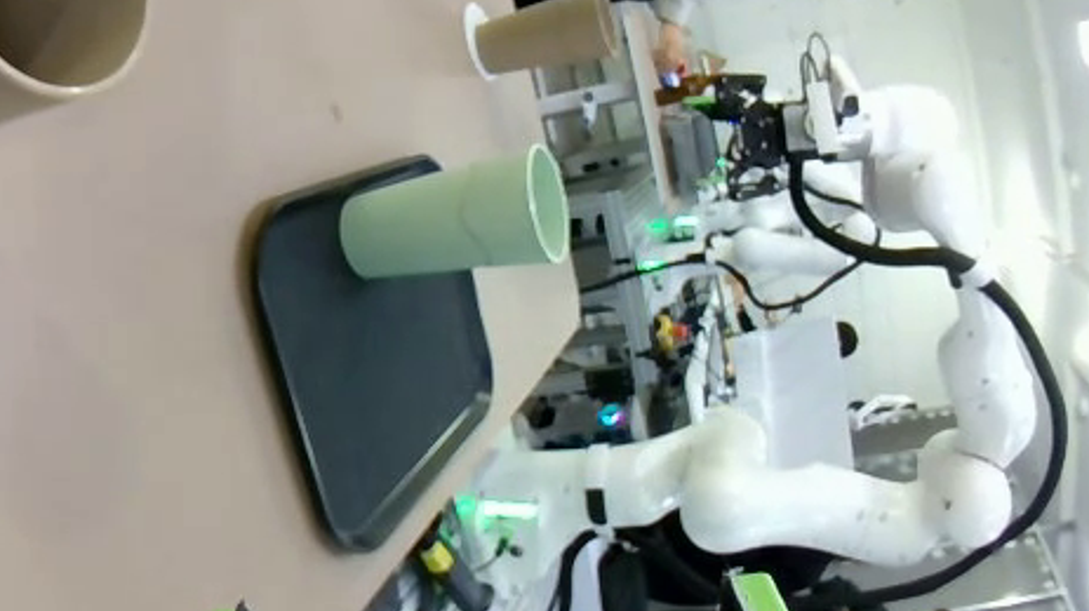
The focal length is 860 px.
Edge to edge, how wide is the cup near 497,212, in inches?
2.8 in
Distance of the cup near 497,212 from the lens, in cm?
58.5 cm
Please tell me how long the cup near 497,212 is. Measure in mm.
172 mm
